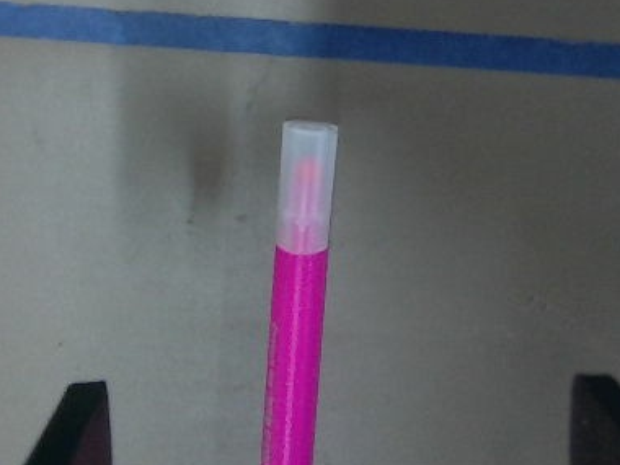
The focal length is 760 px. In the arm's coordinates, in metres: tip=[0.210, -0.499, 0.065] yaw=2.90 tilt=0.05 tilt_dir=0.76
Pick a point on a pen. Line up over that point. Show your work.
Pen: pixel (297, 349)
Where the gripper would land: (327, 289)
Gap right in the picture: about -0.009 m
Gap up in the picture: about -0.017 m
Picture right, in the arm's axes = (cos(yaw), sin(yaw)) = (cos(2.90), sin(2.90)) = (-0.971, 0.239)
Picture up, in the arm's axes = (-sin(yaw), cos(yaw)) = (-0.239, -0.971)
Move = gap right * picture right + gap up * picture up = -0.009 * (-0.971, 0.239) + (-0.017) * (-0.239, -0.971) = (0.013, 0.014) m
New position = tip + move = (0.210, -0.499) + (0.013, 0.014) = (0.223, -0.485) m
Distance to move = sqrt(0.013^2 + 0.014^2) = 0.019 m
Lined up to begin with (within 0.02 m)? 0.019 < 0.02, so yes
